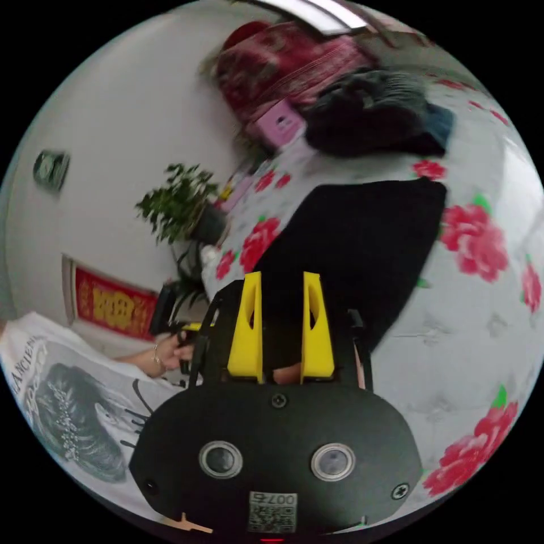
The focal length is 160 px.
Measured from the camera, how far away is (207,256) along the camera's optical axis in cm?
73.2

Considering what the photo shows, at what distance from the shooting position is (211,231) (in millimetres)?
680

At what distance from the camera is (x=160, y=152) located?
70.9 cm

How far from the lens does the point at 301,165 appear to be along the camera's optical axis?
49.8 cm

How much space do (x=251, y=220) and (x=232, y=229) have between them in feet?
0.509

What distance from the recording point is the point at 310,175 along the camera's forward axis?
0.439m

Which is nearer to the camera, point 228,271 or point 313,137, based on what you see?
point 313,137

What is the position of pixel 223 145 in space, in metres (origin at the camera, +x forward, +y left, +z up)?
(0.883, 0.342, 0.937)

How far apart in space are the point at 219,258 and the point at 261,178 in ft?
1.441

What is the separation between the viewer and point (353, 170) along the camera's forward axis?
0.324 metres

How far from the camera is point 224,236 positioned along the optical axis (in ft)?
2.401

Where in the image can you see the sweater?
[362,250]

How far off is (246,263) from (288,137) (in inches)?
26.64

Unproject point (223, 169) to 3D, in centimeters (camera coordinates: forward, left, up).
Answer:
(99.1, 35.2, 78.9)

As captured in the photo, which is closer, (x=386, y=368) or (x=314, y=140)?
(x=386, y=368)

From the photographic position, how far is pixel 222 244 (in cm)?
72.4

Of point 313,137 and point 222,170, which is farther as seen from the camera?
point 222,170

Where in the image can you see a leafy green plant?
(178, 202)

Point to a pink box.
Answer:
[277, 122]

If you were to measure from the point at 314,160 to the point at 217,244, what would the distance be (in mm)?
561
